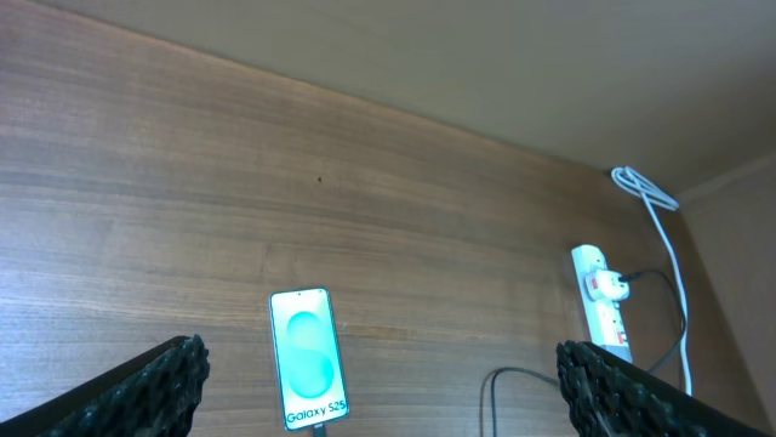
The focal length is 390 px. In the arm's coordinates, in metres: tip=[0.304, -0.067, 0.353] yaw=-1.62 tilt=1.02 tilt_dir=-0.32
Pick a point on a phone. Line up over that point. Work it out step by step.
Phone: pixel (311, 378)
Going straight down, the gripper lands at: (237, 416)
Error right in the picture ~ 0.068 m
Error up in the picture ~ 0.039 m
Picture right, in the arm's axes = (cos(yaw), sin(yaw)) = (cos(-1.62), sin(-1.62)) = (-0.049, -0.999)
Picture up, in the arm's axes = (-sin(yaw), cos(yaw)) = (0.999, -0.049)
Move = error right * picture right + error up * picture up = 0.068 * (-0.049, -0.999) + 0.039 * (0.999, -0.049) = (0.036, -0.070) m
Goal = tip + move = (0.304, -0.067) + (0.036, -0.070) = (0.340, -0.137) m
Length of the move = sqrt(0.036**2 + (-0.070)**2) = 0.079 m
Lined up to begin with (within 0.02 m)? 0.079 >= 0.02, so no
